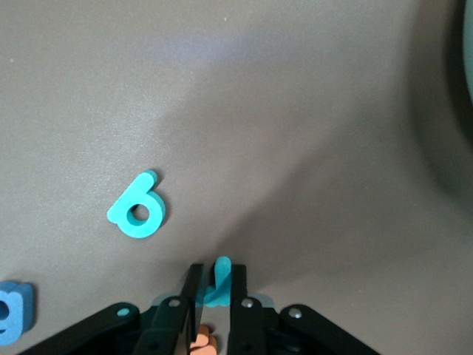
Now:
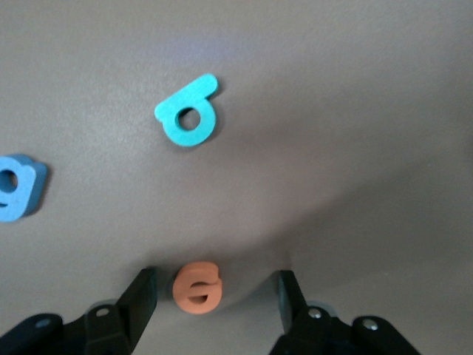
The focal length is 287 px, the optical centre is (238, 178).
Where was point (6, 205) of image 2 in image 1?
[4, 330]
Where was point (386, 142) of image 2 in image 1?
[321, 179]
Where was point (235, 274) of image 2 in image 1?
[224, 328]
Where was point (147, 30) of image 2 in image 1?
[81, 146]
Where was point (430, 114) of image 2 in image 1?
[352, 144]
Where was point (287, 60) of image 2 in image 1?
[210, 136]
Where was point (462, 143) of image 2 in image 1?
[388, 160]
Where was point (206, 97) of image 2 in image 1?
[149, 190]
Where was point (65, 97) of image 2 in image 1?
[29, 222]
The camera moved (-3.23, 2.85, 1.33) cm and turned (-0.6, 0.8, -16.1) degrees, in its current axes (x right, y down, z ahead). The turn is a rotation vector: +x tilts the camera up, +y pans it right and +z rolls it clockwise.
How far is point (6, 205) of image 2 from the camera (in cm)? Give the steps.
Same point in image 1: (4, 330)
Lens distortion: small
With the camera's turn undone = (4, 330) rotated by (0.6, -0.8, 16.1) degrees = (-35, 256)
Shift in y = 256 − 205 = 51 px
Pixels from centre = 256 − 178 = 78 px
Depth = (focal length × move down − pixels from centre × move ahead) ÷ shift = (287 × 2.85 − 78 × 1.33) ÷ 51 = (817.95 − 103.74) ÷ 51 = 714.21 ÷ 51 = 14.0 cm
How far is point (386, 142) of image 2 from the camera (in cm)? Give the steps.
Same point in image 1: (321, 179)
Lens distortion: small
With the camera's turn undone = (321, 179) rotated by (0.6, -0.8, 16.1) degrees = (314, 198)
Shift in x = 314 − 386 = -72 px
Pixels from centre = 314 − 238 = 76 px
Depth = (focal length × move right − pixels from centre × move ahead) ÷ shift = (287 × (-3.23) − 76 × 1.33) ÷ (-72) = (-927.01 − 101.08) ÷ (-72) = -1028.09 ÷ (-72) = 14.3 cm
